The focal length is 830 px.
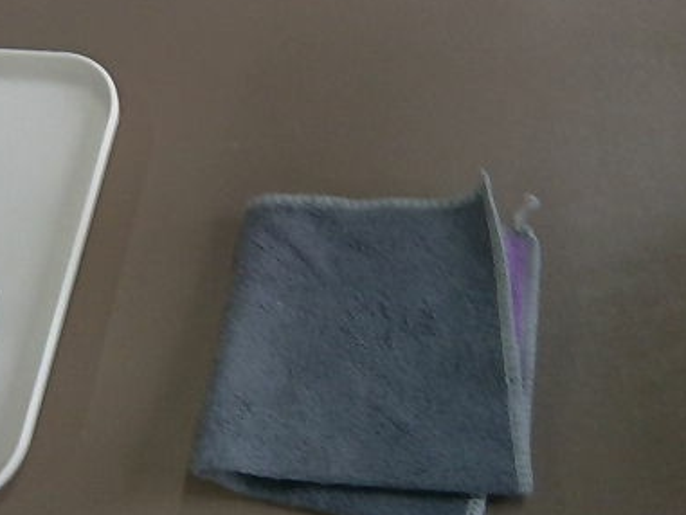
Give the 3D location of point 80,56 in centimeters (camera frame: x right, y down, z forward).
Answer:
(-11.6, -8.9, 35.9)

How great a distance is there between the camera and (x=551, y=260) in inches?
13.00

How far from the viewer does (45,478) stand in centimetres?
31.5

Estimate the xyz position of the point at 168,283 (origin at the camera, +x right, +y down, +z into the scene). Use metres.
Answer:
(-0.070, 0.011, 0.331)

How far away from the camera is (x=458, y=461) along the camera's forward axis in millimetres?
310

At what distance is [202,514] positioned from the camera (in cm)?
31.0

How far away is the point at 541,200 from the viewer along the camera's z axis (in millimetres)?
337

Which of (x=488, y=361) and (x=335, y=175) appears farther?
(x=335, y=175)

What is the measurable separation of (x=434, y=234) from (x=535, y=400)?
7.3 centimetres

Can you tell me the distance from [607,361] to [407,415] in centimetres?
7.6

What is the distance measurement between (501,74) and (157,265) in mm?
163

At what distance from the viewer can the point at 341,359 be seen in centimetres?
31.6

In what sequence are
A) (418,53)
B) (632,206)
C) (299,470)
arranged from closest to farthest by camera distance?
(299,470) → (632,206) → (418,53)

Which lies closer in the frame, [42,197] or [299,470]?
[299,470]

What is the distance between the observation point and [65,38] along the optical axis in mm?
367

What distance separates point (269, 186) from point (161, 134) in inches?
2.09

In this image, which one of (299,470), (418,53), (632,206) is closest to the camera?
(299,470)

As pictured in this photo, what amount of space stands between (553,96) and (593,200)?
47mm

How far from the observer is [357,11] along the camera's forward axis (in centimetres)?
36.4

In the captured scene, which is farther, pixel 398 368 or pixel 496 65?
pixel 496 65

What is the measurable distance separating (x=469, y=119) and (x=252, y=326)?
0.124 metres

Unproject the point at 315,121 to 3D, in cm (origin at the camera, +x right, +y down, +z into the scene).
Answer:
(-1.1, -5.7, 34.8)

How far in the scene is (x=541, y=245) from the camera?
0.332 meters
